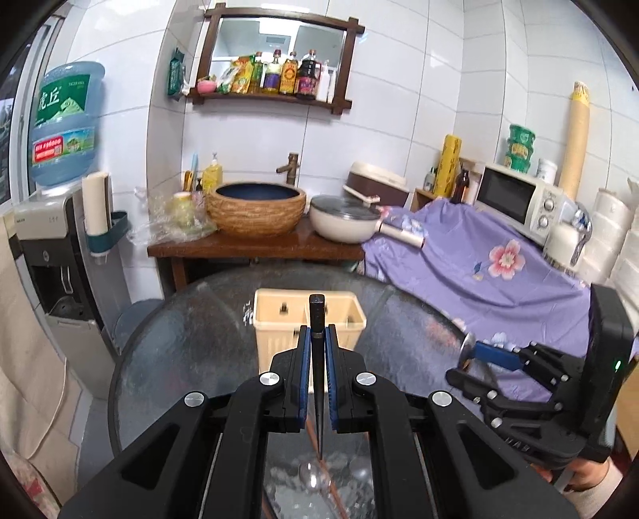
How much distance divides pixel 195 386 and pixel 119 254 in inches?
29.18

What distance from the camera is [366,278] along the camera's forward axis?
73.5cm

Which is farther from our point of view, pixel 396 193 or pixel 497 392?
pixel 396 193

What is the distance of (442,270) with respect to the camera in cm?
84.2

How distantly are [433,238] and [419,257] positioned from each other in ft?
0.441

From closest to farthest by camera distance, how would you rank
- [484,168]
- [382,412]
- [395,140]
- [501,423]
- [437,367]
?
[382,412], [501,423], [437,367], [484,168], [395,140]

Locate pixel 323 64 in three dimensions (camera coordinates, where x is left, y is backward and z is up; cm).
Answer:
(-2.1, -82.4, 92.5)

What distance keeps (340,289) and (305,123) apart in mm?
852

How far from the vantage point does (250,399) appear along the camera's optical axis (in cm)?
6.6

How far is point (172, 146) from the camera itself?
2.679 ft

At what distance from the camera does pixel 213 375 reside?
36.4cm

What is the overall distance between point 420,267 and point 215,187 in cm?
88.0

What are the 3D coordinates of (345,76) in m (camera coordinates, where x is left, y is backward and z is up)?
(-0.127, -0.905, 0.925)

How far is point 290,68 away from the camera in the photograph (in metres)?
0.802

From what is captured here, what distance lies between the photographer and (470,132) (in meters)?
1.050

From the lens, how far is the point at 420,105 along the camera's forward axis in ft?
3.525

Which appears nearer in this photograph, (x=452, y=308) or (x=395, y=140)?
(x=452, y=308)
